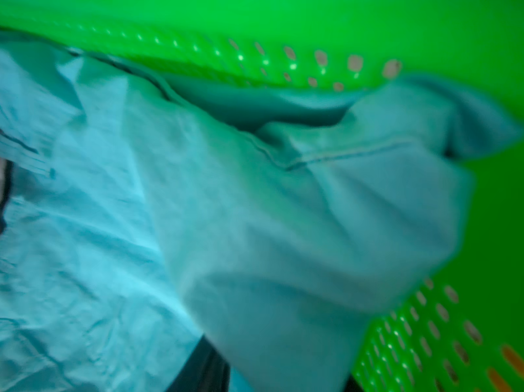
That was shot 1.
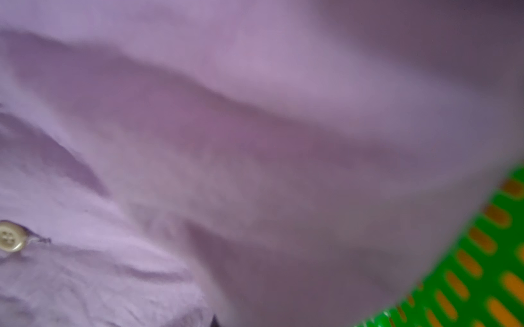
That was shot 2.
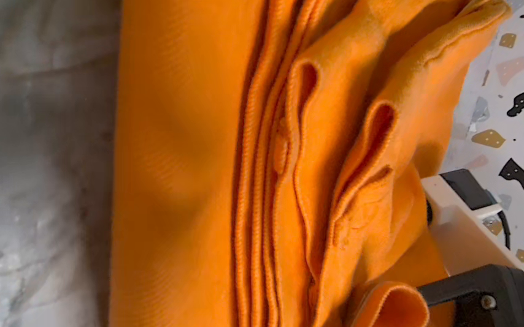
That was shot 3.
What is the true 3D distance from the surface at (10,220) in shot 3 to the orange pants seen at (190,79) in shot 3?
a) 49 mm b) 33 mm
a) 49 mm
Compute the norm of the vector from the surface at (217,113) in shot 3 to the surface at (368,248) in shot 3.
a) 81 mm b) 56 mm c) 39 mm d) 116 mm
d) 116 mm
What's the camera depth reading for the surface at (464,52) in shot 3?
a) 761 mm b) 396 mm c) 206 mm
c) 206 mm
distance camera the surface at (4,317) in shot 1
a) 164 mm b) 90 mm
a) 164 mm
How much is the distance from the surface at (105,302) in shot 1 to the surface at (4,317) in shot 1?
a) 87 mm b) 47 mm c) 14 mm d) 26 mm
a) 87 mm
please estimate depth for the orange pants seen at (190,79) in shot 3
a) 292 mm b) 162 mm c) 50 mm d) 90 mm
d) 90 mm
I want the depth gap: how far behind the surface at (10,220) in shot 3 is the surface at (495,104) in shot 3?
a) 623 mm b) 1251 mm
a) 623 mm
